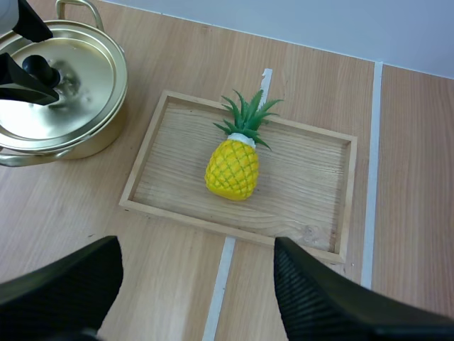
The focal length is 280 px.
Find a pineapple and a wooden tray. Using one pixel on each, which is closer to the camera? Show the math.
Pineapple: pixel (232, 168), depth ≈ 28.5 cm
Wooden tray: pixel (300, 202), depth ≈ 33.6 cm
Compare the depths: 28.5 < 33.6
Closer: pineapple
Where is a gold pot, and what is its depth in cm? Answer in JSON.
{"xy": [74, 127], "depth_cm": 28.4}
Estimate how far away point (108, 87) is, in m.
0.303
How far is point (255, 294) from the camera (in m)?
0.308
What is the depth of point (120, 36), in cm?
41.2
